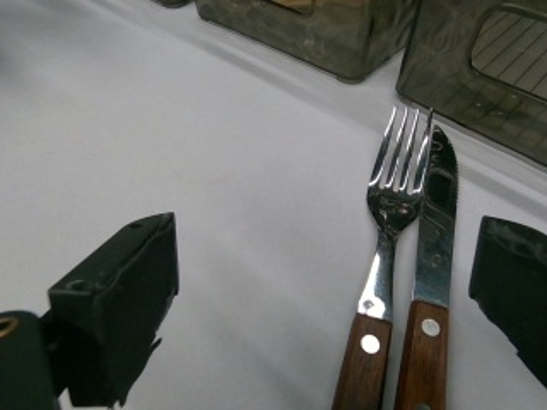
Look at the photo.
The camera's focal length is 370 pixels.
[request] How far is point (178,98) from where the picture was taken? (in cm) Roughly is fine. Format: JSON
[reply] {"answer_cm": 22}
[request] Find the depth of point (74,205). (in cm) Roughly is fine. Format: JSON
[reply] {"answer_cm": 17}
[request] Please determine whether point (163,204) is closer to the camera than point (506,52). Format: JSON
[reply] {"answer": true}
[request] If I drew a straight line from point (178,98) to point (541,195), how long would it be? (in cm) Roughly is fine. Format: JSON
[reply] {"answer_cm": 20}
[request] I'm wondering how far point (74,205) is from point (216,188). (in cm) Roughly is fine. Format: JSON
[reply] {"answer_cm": 7}
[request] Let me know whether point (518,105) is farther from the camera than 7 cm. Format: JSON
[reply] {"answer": true}
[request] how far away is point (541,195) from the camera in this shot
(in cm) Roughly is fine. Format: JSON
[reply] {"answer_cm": 16}
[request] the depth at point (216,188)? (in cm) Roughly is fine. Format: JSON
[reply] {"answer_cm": 18}
